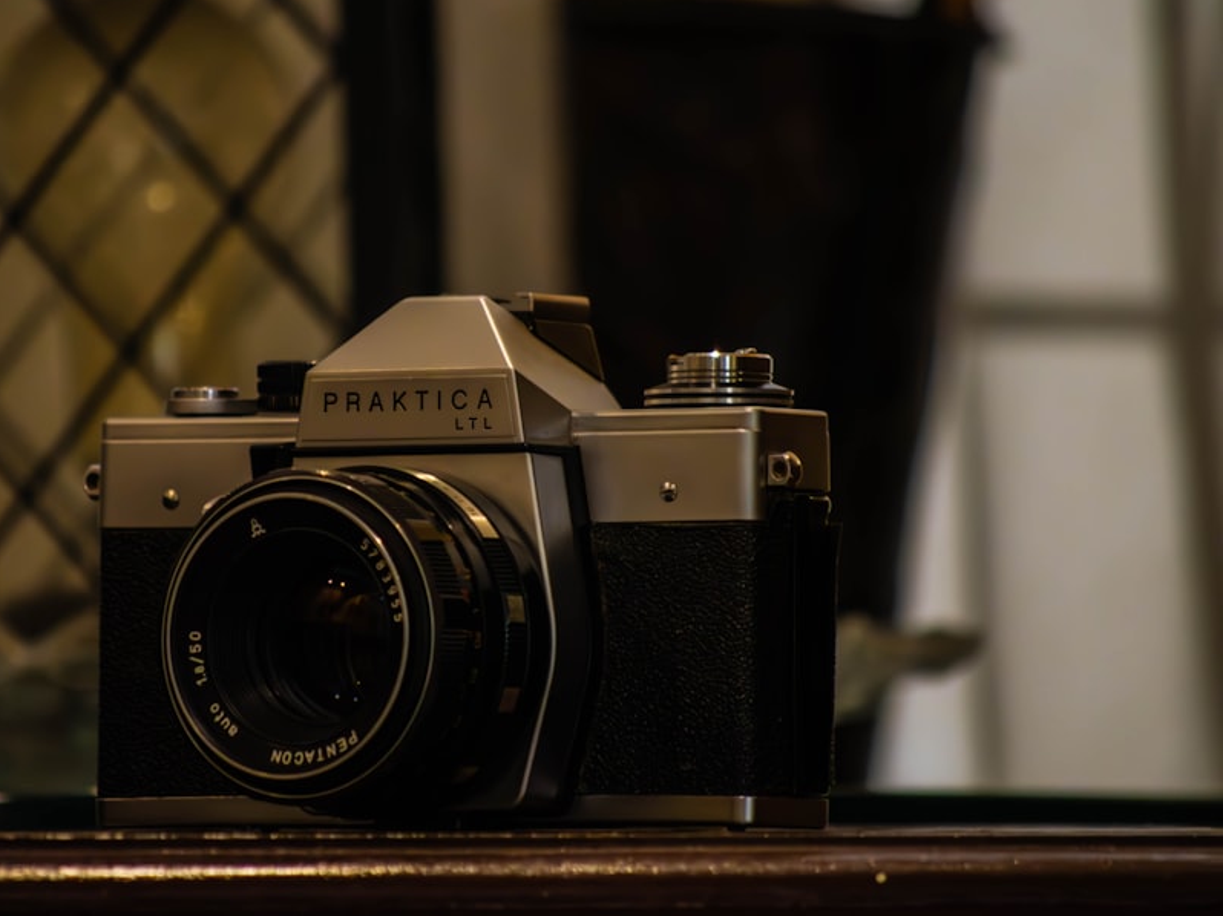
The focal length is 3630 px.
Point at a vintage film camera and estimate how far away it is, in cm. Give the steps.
Location: (472, 587)
Opposite edges: (104, 599), (834, 575)
Size in pixels = √((834 − 104)² + (599 − 575)²) = 730 px
True size ≈ 13.6 cm
Distance = focal length × true size / size in pixels = 3630 × 13.6 / 730 = 67.6 cm
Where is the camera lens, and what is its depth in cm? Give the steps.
Location: (351, 636)
Opposite edges: (164, 654), (544, 624)
Size in pixels = √((544 − 164)² + (654 − 624)²) = 381 px
True size ≈ 6.8 cm
Distance = focal length × true size / size in pixels = 3630 × 6.8 / 381 = 64.8 cm
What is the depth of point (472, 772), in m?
0.653
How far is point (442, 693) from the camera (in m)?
0.631
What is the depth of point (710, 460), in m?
0.680
